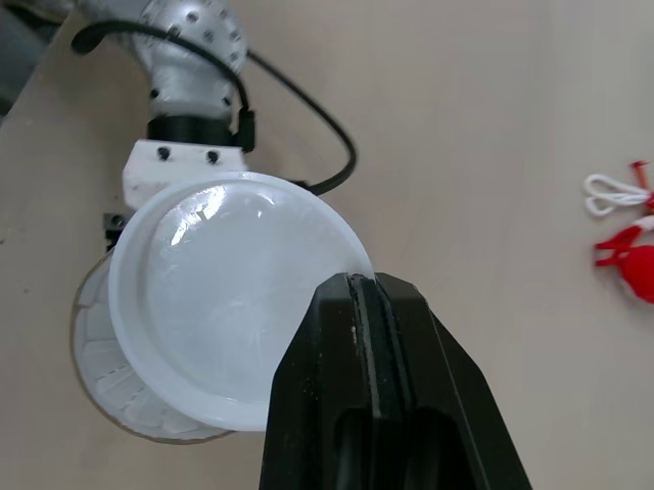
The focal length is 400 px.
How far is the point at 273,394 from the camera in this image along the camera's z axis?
62mm

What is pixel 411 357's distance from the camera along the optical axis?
63 millimetres

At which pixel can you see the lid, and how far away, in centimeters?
[230,306], 11.0 centimeters

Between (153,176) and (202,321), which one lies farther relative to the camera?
(153,176)

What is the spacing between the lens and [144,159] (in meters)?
0.183

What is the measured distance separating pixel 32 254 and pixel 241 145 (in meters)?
0.143

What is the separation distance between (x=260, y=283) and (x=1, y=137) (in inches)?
9.47

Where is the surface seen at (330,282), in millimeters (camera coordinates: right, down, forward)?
(0, 8, 90)

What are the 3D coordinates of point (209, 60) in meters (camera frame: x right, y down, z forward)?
(-0.066, -0.103, 0.221)

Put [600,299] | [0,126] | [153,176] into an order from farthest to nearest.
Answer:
1. [600,299]
2. [0,126]
3. [153,176]

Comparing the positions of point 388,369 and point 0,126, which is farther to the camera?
point 0,126

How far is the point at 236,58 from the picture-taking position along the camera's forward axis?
23.5cm

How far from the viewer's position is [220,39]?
22.6 cm

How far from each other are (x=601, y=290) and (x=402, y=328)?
43.7cm

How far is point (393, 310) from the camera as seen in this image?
72 mm

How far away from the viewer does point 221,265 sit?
0.110 metres

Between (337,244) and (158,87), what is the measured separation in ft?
0.555

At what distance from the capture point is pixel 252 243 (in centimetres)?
11.0
